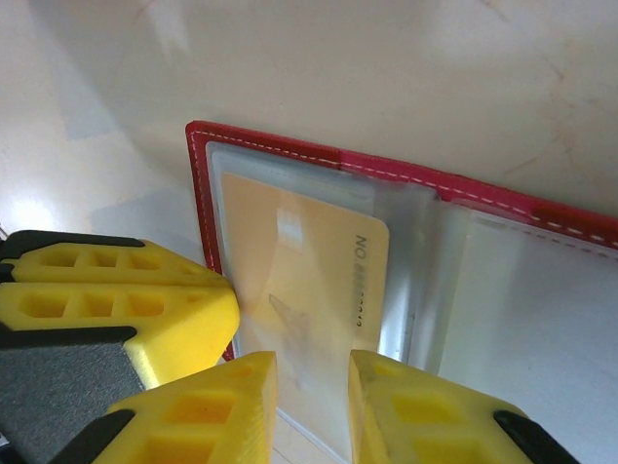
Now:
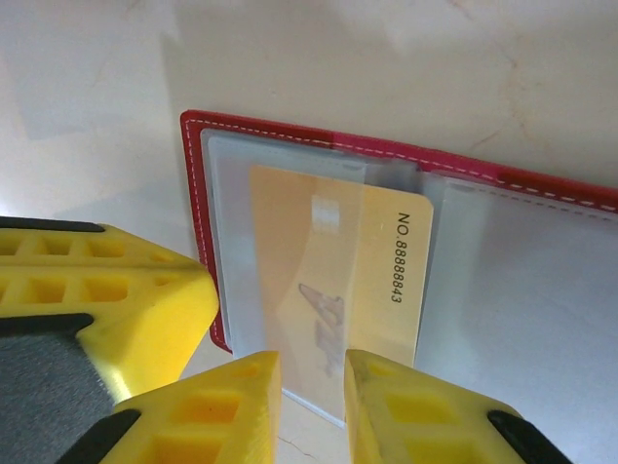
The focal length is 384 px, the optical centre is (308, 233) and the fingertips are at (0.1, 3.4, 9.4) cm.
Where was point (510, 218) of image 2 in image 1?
[544, 263]
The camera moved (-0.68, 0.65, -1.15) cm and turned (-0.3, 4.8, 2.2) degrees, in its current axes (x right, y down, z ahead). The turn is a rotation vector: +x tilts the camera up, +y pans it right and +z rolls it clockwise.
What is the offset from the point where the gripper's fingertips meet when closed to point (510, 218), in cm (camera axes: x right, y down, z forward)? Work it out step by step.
In image 1: (544, 263)
Lens distortion: small
Without the rotation = (544, 263) rotated by (0.3, -4.8, -2.2) degrees = (503, 252)
Disparity in y = 252 − 218 = 34 px
Pixels from centre = 252 − 233 = 19 px
Depth = (focal length × move down − pixels from centre × move ahead) ÷ disparity = (384 × 0.65 − 19 × (-1.15)) ÷ 34 = (249.6 − (-21.85)) ÷ 34 = 271.45 ÷ 34 = 8.0 cm
Right of the camera = (x − centre x) × depth ÷ focal length = (510 − 308) × 8.0 ÷ 384 = 4.2 cm
Down from the camera = (y − centre y) × depth ÷ focal length = (218 − 233) × 8.0 ÷ 384 = -0.3 cm
Offset = (right, down, depth) − fingertips = (4.2, -0.3, 8.0) − (0.1, 3.4, 9.4) = (4.1, -3.7, -1.4) cm
Between the fingers? no
